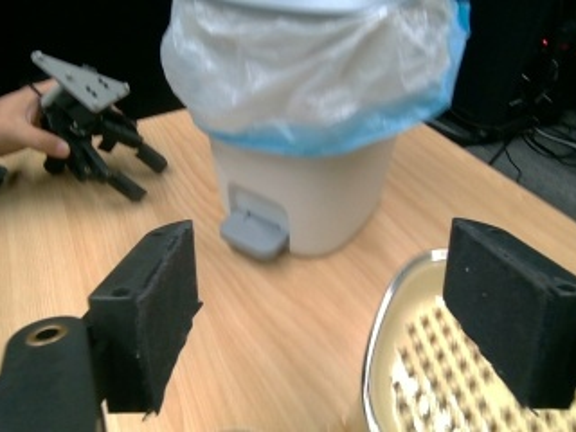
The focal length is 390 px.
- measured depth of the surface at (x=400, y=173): 51.7 centimetres.
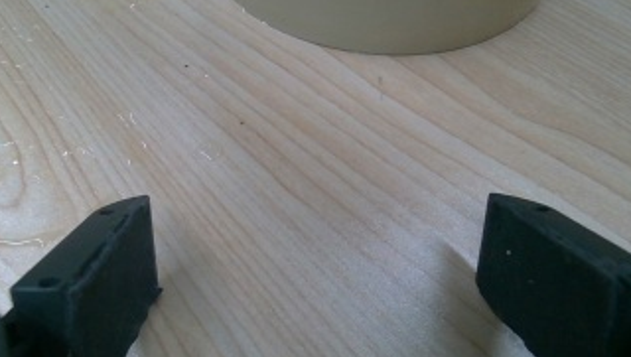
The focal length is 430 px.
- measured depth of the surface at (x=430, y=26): 13.3 centimetres.
